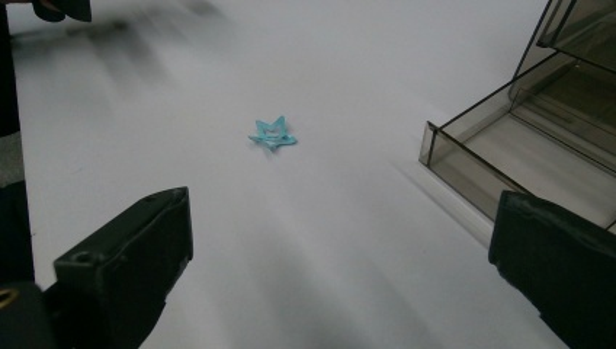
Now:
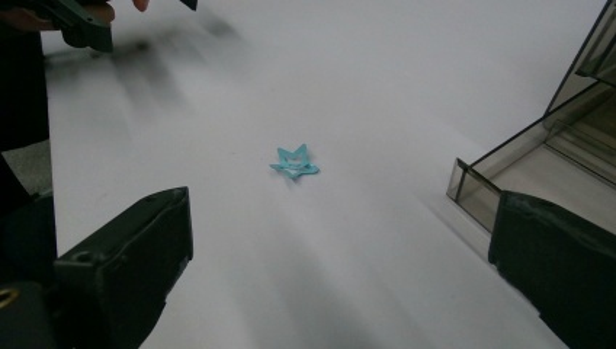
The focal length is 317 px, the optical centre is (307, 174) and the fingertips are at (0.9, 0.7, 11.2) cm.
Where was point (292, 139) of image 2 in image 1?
[271, 112]
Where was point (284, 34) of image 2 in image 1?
[266, 14]
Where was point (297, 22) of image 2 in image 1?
[279, 3]
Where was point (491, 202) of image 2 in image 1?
[463, 168]
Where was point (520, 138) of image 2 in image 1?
[485, 106]
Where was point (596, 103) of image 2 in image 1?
[556, 76]
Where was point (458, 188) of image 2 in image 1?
[429, 153]
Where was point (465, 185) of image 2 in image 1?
[436, 150]
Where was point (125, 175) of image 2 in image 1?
[103, 150]
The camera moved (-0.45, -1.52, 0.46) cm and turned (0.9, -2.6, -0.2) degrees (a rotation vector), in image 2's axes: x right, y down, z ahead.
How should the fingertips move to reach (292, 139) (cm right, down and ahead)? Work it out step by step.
Same point in image 1: (271, 112)
Lens distortion: small
Corrected for the turn = (271, 112) rotated by (-0.9, 2.6, 0.2) degrees = (286, 117)
Disparity in y = 117 − 139 = -22 px
Pixels from centre = 117 − 174 = -57 px
Depth = (focal length × move down − pixels from centre × move ahead) / disparity = (317 × (-1.52) − (-57) × 0.46) / (-22) = (-481.84 − (-26.22)) / (-22) = -455.62 / (-22) = 20.7 cm
Right of the camera = (x − centre x) × depth / focal length = (292 − 307) × 20.7 / 317 = -1.0 cm
Down from the camera = (y − centre y) × depth / focal length = (139 − 174) × 20.7 / 317 = -2.3 cm
From the fingertips = (right, down, depth) − fingertips = (-1.0, -2.3, 20.7) − (0.9, 0.7, 11.2) = (-1.9, -3.0, 9.5) cm
Between the fingers? no
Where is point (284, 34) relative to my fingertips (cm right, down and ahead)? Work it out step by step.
Same point in image 1: (266, 14)
Lens distortion: small
Corrected for the turn = (266, 14) rotated by (-0.9, 2.6, 0.2) degrees = (281, 21)
Disparity in y = 21 − 34 = -13 px
Pixels from centre = 21 − 174 = -153 px
Depth = (focal length × move down − pixels from centre × move ahead) / disparity = (317 × (-1.52) − (-153) × 0.46) / (-13) = (-481.84 − (-70.38)) / (-13) = -411.46 / (-13) = 31.7 cm
Right of the camera = (x − centre x) × depth / focal length = (284 − 307) × 31.7 / 317 = -2.3 cm
Down from the camera = (y − centre y) × depth / focal length = (34 − 174) × 31.7 / 317 = -14.0 cm
From the fingertips = (right, down, depth) − fingertips = (-2.3, -14.0, 31.7) − (0.9, 0.7, 11.2) = (-3.2, -14.7, 20.5) cm
Between the fingers? no
